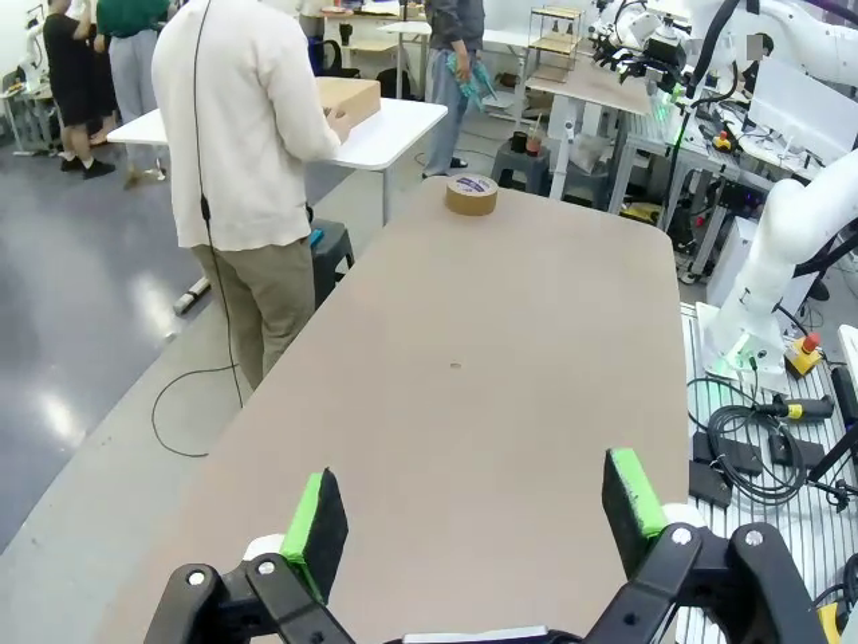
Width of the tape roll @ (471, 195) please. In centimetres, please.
Probably around 10.7 centimetres.
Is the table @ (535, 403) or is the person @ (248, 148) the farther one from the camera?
The person is deeper.
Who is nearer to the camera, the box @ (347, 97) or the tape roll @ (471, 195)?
Should be the tape roll.
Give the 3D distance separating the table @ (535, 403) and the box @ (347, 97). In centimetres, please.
approx 109.2 centimetres
